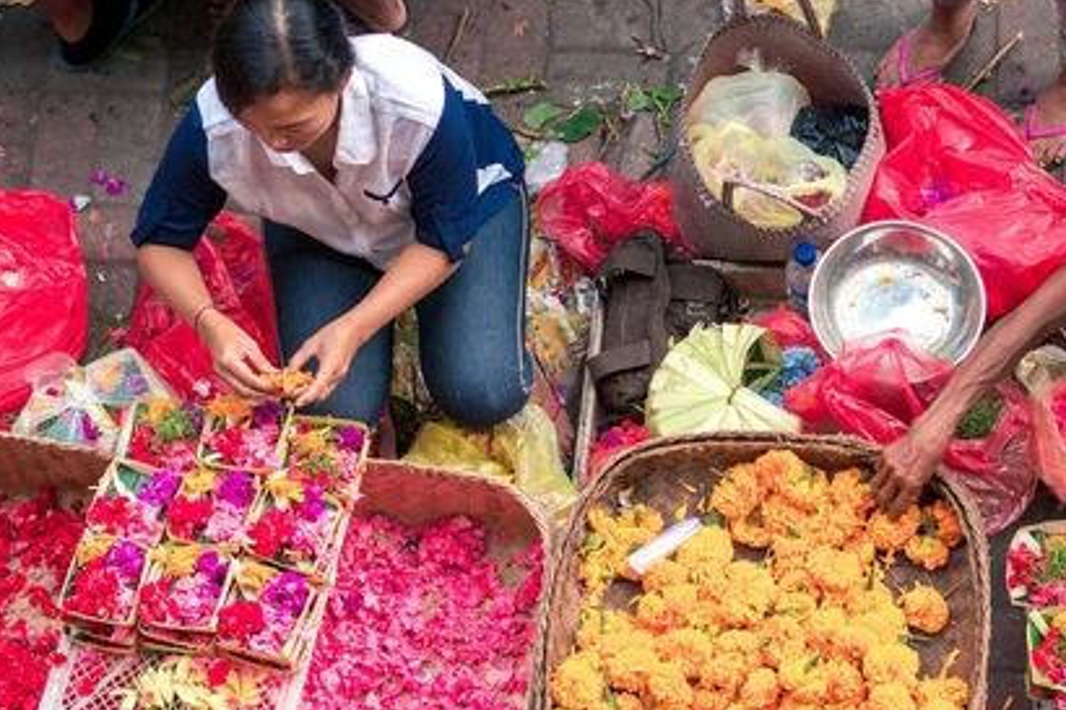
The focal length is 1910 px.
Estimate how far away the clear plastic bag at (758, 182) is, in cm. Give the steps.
Edge pixels: (689, 150), (844, 191)
Physical size ≈ 39.1 cm
Size in pixels = √((844 − 689)² + (191 − 150)²) = 160 px
Distance = focal length × physical size / size in pixels = 1910 × 39.1 / 160 = 466.8 cm
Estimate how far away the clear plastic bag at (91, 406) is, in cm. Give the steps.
Edge pixels: (29, 394), (170, 393)
Physical size ≈ 33.1 cm
Size in pixels = √((170 − 29)² + (394 − 393)²) = 141 px
Distance = focal length × physical size / size in pixels = 1910 × 33.1 / 141 = 448.4 cm
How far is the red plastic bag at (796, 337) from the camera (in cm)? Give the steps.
Edge pixels: (773, 308), (823, 362)
Physical size ≈ 17.7 cm
Size in pixels = √((823 − 773)² + (362 − 308)²) = 74 px
Distance = focal length × physical size / size in pixels = 1910 × 17.7 / 74 = 456.9 cm
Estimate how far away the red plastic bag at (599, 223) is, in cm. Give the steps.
Edge pixels: (535, 221), (676, 221)
Physical size ≈ 35.5 cm
Size in pixels = 676 − 535 = 141 px
Distance = focal length × physical size / size in pixels = 1910 × 35.5 / 141 = 480.9 cm
